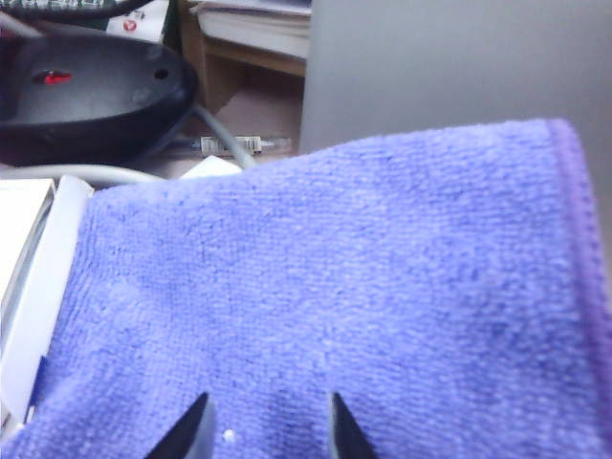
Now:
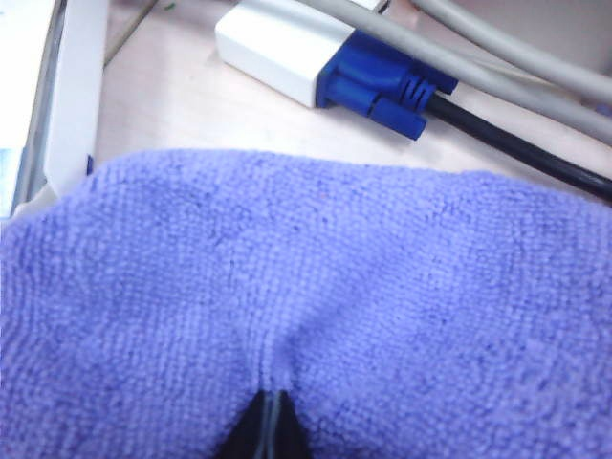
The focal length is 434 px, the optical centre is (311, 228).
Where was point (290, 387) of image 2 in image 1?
out of view
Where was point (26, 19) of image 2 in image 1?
out of view
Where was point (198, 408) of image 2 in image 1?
out of view
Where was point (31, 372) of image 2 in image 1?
out of view
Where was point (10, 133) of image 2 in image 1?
out of view
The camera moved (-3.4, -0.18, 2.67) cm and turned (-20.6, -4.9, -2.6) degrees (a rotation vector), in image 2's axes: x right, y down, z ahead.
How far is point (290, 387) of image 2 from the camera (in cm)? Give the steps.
Same point in image 1: out of view, so can't triangulate
Depth ≈ 9.3 cm
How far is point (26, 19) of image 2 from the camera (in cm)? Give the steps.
Same point in image 1: out of view, so can't triangulate
Depth ≈ 11.8 cm
